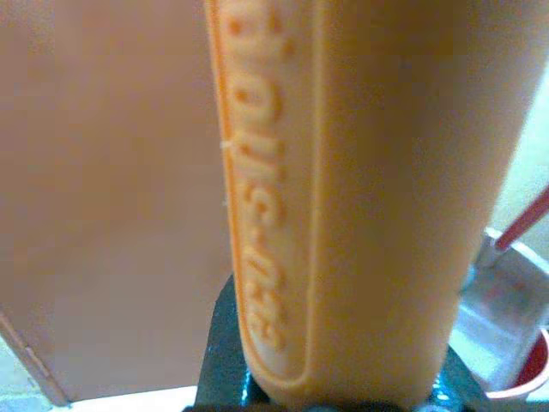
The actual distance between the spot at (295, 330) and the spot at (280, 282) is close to 10 mm.
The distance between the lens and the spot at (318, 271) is 61 mm.
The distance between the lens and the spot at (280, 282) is 65 mm.
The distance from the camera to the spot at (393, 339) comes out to 64 mm.
